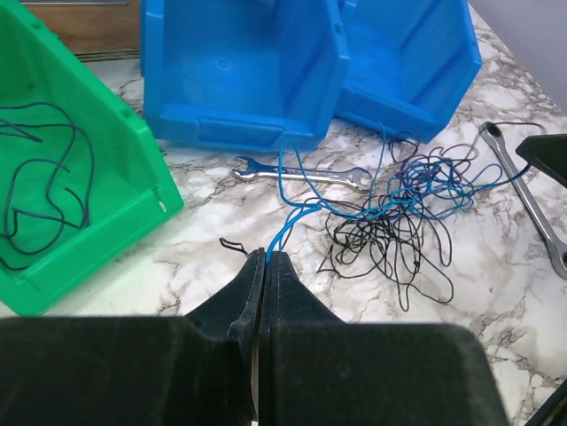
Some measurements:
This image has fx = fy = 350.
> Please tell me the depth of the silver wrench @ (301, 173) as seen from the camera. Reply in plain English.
The distance from the camera to the silver wrench @ (301, 173) is 13.6 inches.
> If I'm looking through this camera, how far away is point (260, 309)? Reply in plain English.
The photo places point (260, 309) at a depth of 3.4 inches.
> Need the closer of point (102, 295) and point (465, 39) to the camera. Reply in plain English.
Point (102, 295) and point (465, 39) differ in depth, and the closer of them is point (102, 295).
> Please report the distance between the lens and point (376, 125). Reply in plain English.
Point (376, 125) has a depth from the camera of 15.1 inches.
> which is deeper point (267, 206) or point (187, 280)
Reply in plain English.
Seen from the camera, of point (267, 206) and point (187, 280) the further one is point (267, 206).
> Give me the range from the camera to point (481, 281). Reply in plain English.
Point (481, 281) sits 14.4 inches from the camera.
